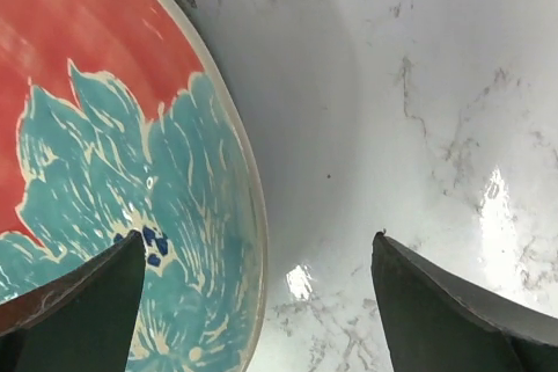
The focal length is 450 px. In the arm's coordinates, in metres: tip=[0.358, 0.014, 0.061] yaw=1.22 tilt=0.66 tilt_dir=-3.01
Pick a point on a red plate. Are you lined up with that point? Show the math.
Red plate: pixel (68, 160)
Where the gripper would land if lowered straight down: (257, 247)
Offset right in the image ≈ -0.087 m
Offset up in the image ≈ 0.019 m
Image right, in the arm's axes = (cos(yaw), sin(yaw)) = (cos(1.22), sin(1.22)) = (0.344, 0.939)
Image up, in the arm's axes = (-sin(yaw), cos(yaw)) = (-0.939, 0.344)
Move = offset right × image right + offset up × image up = -0.087 × (0.344, 0.939) + 0.019 × (-0.939, 0.344) = (-0.048, -0.075) m
Goal = tip + move = (0.358, 0.014) + (-0.048, -0.075) = (0.310, -0.061) m
Length of the move = √((-0.048)² + (-0.075)²) = 0.089 m
Lined up (within 0.02 m)? 0.089 ≥ 0.02, so no
